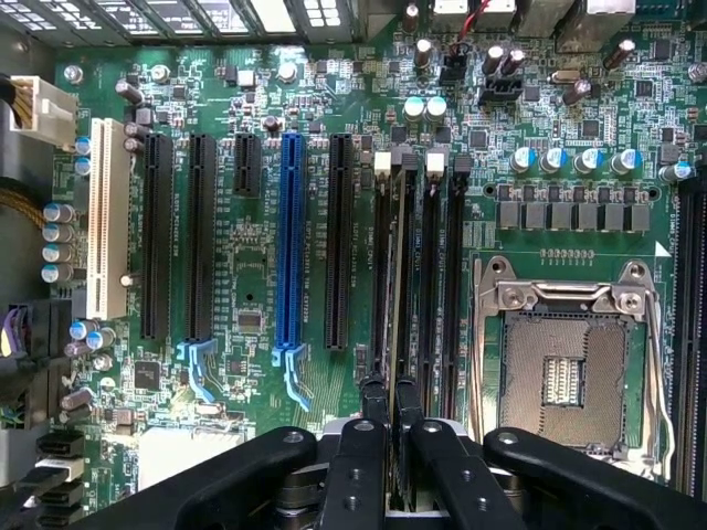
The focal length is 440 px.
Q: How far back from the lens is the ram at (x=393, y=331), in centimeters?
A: About 18.4 cm.
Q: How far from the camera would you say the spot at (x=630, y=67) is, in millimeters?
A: About 179 mm.
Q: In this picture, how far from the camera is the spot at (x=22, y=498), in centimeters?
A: About 17.8 cm.
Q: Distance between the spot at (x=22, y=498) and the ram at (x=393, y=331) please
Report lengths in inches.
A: About 6.6 in.
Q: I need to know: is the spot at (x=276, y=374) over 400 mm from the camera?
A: No.
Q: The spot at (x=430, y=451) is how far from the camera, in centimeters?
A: About 9.6 cm.
